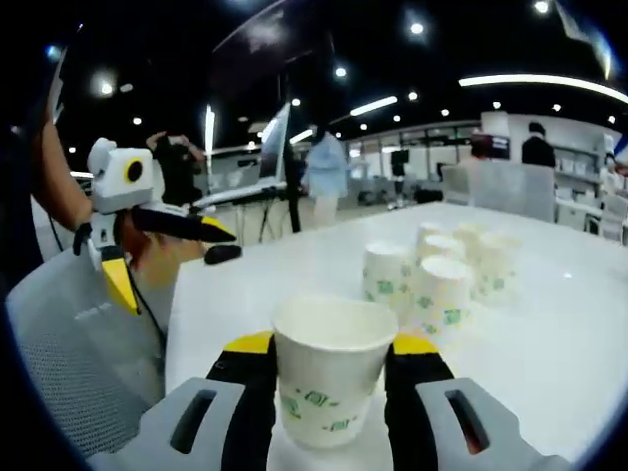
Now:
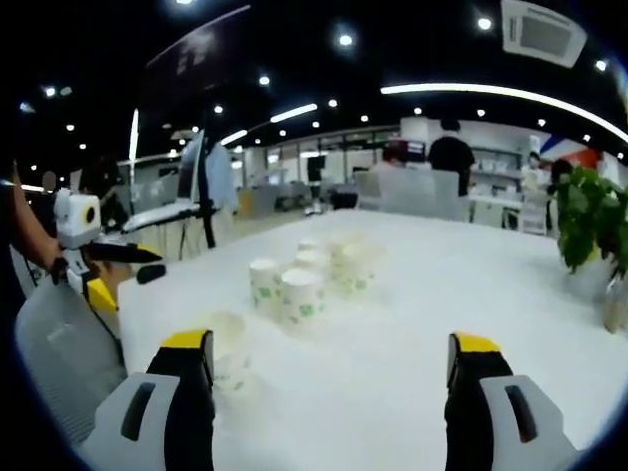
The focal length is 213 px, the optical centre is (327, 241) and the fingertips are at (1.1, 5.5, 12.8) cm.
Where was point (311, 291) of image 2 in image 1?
[465, 287]
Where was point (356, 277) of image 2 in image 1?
[495, 274]
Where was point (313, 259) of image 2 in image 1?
[449, 247]
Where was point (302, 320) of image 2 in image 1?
[443, 328]
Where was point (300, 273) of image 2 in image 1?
[445, 262]
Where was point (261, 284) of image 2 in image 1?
[381, 275]
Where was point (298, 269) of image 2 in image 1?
[440, 257]
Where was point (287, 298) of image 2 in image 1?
[426, 296]
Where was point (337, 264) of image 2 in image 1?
[474, 255]
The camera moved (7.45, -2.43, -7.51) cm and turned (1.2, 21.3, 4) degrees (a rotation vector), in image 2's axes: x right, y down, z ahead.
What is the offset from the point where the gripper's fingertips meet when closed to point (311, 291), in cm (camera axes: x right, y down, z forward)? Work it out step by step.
Match in image 1: (465, 287)
Lens distortion: too large to triangulate
Depth ≈ 25.2 cm
Right of the camera = (x − centre x) × depth ÷ focal length = (311 − 327) × 25.2 ÷ 213 = -1.9 cm
Down from the camera = (y − centre y) × depth ÷ focal length = (291 − 241) × 25.2 ÷ 213 = 5.9 cm
From the fingertips = (right, down, depth) − fingertips = (-1.9, 5.9, 25.2) − (1.1, 5.5, 12.8) = (-3.0, 0.4, 12.4) cm
Between the fingers? no
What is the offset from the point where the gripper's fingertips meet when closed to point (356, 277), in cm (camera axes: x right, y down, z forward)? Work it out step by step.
Match in image 1: (495, 274)
Lens distortion: too large to triangulate
Depth ≈ 32.9 cm
Right of the camera ≈ 4.6 cm
Down from the camera ≈ 5.7 cm
From the fingertips = (right, down, depth) − fingertips = (4.6, 5.7, 32.9) − (1.1, 5.5, 12.8) = (3.5, 0.2, 20.1) cm
Between the fingers? no
